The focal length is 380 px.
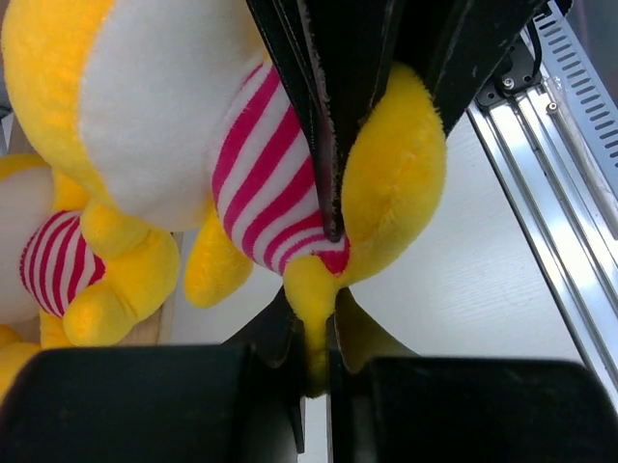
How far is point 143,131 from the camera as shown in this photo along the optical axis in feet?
0.362

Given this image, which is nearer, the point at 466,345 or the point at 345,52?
the point at 345,52

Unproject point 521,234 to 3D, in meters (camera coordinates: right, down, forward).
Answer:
(0.227, 0.003, 0.408)

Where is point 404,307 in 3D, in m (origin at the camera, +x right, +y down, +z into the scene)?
(0.105, 0.087, 0.437)

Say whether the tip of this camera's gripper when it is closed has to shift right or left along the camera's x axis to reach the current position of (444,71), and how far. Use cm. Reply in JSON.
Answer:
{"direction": "right", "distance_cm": 2.3}

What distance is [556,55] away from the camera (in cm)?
41.3

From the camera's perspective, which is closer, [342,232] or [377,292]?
[342,232]

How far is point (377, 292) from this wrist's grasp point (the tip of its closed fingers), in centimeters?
31.2

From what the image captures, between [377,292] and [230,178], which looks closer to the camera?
[230,178]

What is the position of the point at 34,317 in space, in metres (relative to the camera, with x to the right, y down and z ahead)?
(-0.201, 0.062, 0.268)

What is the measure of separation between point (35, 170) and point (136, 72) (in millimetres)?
212

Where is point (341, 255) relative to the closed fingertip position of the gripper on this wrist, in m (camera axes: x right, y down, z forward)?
(0.006, -0.013, -0.047)

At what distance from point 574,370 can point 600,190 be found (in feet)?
1.491

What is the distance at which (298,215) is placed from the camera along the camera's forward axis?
4.30 inches

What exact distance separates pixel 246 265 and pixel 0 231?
7.72 inches

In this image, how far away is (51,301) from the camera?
9.27 inches

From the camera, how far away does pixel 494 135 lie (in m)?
0.426

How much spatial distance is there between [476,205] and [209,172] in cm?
37.2

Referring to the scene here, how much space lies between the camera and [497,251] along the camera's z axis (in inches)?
16.28

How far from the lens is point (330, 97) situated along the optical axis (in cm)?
7.2

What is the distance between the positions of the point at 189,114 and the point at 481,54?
78 mm

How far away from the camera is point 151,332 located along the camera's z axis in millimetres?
285

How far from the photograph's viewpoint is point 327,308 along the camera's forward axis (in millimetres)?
98

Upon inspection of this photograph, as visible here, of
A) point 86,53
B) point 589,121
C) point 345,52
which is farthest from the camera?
point 589,121

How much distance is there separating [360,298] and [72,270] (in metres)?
0.309

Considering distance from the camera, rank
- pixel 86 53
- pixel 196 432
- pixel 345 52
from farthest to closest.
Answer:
pixel 86 53 → pixel 345 52 → pixel 196 432

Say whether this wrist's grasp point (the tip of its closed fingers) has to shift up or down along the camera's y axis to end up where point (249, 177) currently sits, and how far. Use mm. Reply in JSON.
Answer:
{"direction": "up", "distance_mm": 35}
